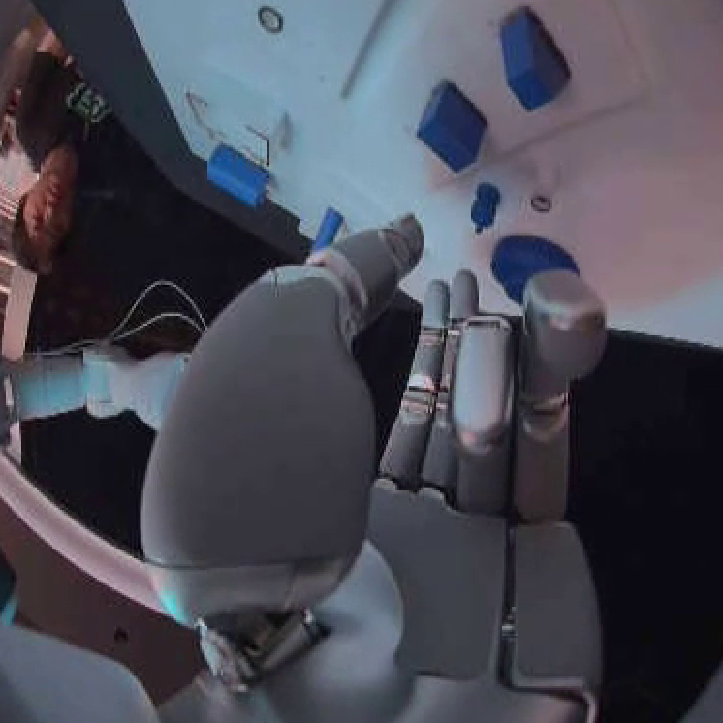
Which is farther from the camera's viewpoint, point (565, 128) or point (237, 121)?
point (237, 121)

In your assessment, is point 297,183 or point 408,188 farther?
point 297,183

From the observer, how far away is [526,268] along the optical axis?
145 millimetres

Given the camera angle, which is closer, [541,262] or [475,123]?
[475,123]

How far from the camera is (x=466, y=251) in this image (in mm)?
192

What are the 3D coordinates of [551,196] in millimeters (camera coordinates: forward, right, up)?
(96, 93, 62)

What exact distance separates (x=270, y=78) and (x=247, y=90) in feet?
0.09

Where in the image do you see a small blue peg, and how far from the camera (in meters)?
(485, 206), 0.119 meters

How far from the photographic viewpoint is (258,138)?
0.440 feet

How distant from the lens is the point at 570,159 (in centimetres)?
7.2

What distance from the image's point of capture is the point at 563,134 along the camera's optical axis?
6.5 cm

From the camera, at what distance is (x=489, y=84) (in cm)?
6.1

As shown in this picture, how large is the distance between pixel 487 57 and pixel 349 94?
68 millimetres

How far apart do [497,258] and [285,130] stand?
0.539 feet

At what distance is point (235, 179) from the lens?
0.684 feet

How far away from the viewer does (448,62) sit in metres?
0.06

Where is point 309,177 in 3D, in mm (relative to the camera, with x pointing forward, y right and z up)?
(196, -45, 123)

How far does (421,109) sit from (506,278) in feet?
0.38
